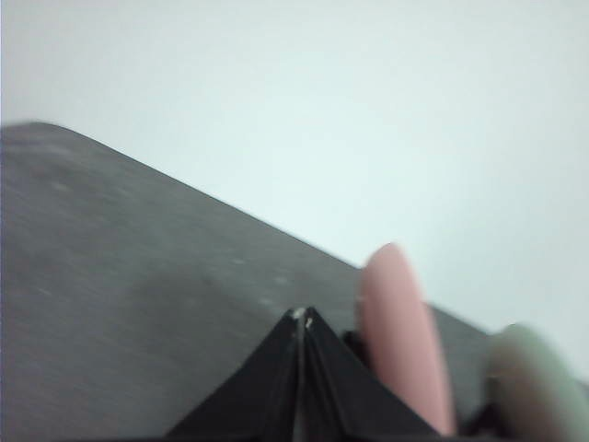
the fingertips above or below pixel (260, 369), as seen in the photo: Above.
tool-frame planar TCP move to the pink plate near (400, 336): 57 mm right; 78 mm down.
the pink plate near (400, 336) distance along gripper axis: 101 mm.
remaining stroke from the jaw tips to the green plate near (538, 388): 139 mm.
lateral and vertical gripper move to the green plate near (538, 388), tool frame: 172 mm right; 150 mm down.
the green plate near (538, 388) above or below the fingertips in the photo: Below.
